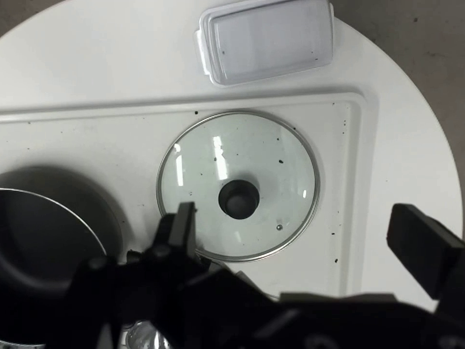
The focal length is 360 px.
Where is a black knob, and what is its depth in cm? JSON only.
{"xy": [239, 195], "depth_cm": 49.4}
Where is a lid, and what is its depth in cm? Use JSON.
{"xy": [239, 167], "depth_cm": 53.3}
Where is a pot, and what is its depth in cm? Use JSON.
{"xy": [13, 234], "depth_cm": 56.8}
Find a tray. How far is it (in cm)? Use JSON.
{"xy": [108, 142], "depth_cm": 51.8}
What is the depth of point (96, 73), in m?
0.48
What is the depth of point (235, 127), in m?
0.51
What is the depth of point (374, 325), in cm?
8.8
